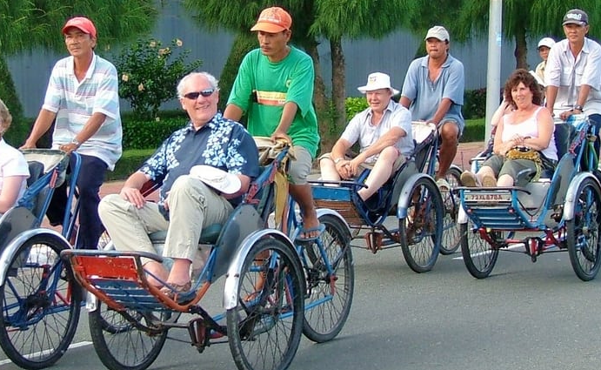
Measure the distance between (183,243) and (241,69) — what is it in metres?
2.15

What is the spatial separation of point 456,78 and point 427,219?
1.71 metres

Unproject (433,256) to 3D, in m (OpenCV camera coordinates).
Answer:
(1.12, 0.60, 10.15)

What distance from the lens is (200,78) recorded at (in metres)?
6.70

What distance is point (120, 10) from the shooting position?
15156 mm

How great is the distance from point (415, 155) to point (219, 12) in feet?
29.6

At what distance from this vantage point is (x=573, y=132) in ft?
32.6

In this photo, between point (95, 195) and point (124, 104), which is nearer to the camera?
point (95, 195)

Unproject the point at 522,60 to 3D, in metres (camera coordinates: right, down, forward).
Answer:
(4.63, -2.60, 24.99)

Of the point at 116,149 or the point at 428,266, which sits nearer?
the point at 116,149

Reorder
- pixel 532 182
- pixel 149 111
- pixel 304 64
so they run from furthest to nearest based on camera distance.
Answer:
pixel 149 111 > pixel 532 182 > pixel 304 64

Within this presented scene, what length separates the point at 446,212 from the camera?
10.8 meters

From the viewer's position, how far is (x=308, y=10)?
18.8 metres

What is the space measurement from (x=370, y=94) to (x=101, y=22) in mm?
5898

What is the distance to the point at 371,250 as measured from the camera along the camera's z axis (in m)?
9.70

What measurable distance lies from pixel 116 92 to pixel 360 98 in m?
15.2

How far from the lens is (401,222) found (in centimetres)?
947

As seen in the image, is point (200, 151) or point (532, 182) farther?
point (532, 182)

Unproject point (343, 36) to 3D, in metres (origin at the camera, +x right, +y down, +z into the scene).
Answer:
(0.68, -2.34, 18.82)

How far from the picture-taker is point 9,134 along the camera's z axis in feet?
59.9

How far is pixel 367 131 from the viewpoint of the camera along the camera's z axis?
9.96m

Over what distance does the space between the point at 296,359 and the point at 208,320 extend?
1.01m

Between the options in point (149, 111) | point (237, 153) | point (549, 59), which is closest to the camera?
point (237, 153)
